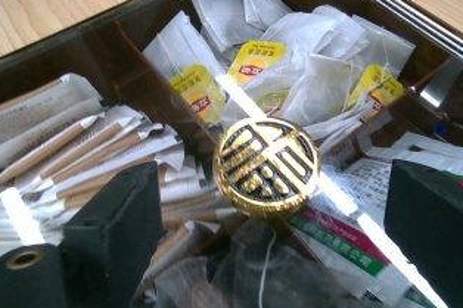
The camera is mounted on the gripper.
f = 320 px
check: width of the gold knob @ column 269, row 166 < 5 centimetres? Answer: yes
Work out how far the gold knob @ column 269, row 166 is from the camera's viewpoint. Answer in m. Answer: 0.095 metres from the camera.
